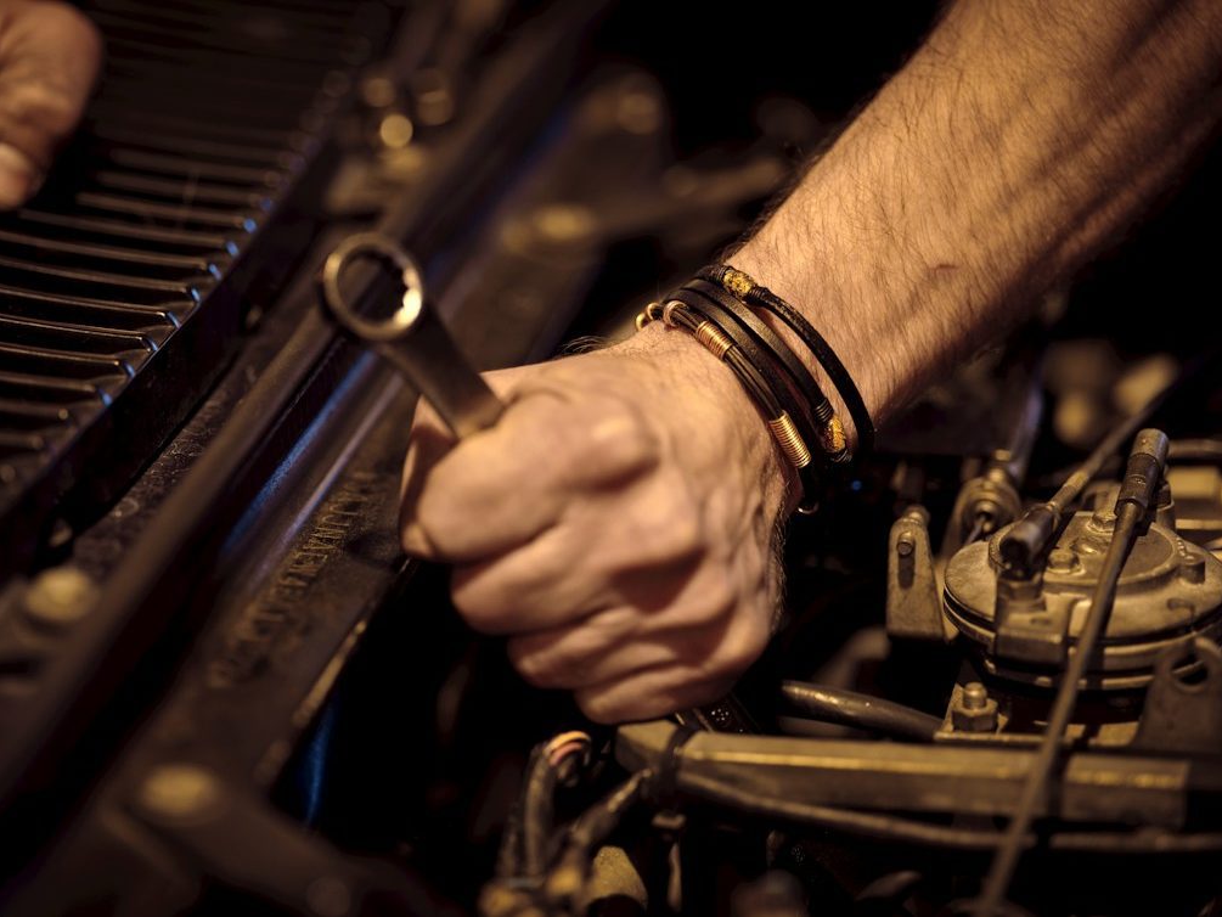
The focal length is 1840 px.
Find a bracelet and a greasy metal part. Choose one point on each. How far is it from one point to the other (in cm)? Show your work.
Bracelet: at (748, 382), depth: about 49.6 cm
Greasy metal part: at (1062, 603), depth: about 45.0 cm
Difference in the image plane: about 8.9 cm
Depth difference = 49.6 - 45.0 = 4.6 cm
Distance = sqrt(difference in the image plane^2 + depth difference^2) = sqrt(8.9^2 + 4.6^2) = 10.0 cm
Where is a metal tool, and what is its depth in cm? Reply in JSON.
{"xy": [410, 336], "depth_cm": 42.8}
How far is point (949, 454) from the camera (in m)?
0.572
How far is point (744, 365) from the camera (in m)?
0.496
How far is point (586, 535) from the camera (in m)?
0.452
